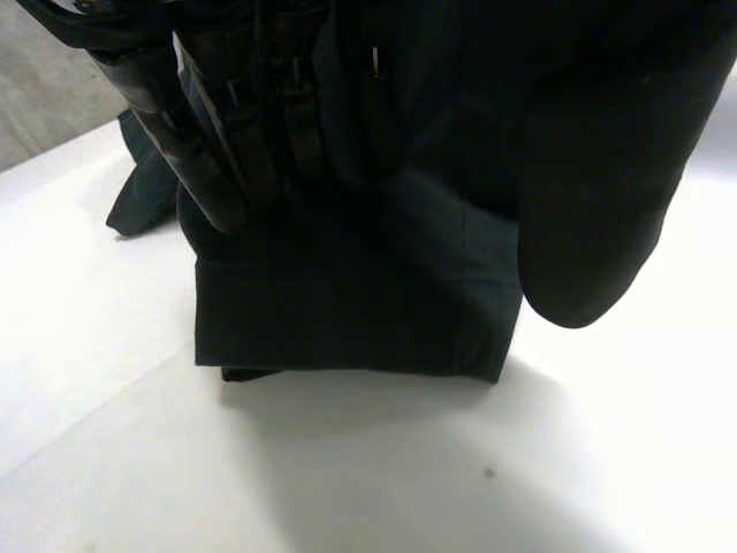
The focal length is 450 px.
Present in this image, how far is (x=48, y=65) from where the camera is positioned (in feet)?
1.829

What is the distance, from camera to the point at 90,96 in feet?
1.959

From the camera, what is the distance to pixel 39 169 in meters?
0.530

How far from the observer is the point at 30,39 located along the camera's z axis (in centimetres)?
53.9

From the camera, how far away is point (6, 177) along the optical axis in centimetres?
53.6

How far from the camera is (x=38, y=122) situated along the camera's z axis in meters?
0.571
